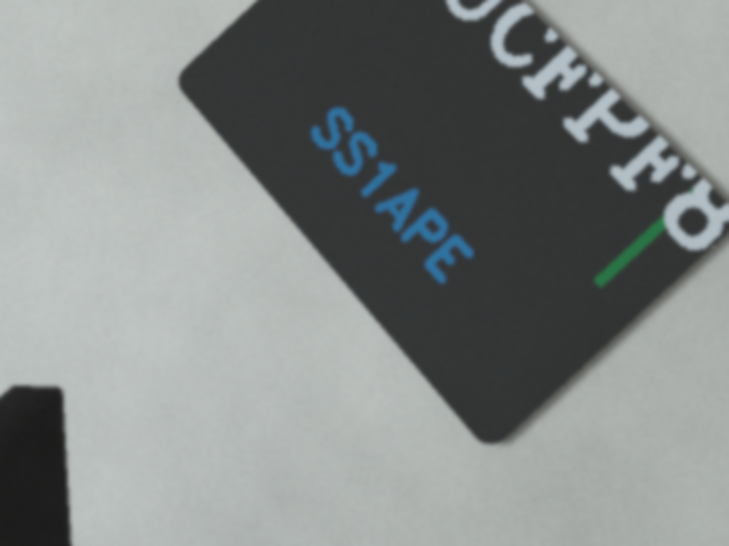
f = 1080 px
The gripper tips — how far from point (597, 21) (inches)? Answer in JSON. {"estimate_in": 3.8}
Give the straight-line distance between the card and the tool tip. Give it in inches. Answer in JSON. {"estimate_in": 3.2}
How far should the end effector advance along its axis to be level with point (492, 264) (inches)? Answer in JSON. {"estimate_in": 2.7}
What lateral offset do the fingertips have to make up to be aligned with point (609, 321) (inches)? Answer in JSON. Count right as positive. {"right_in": 1.0}
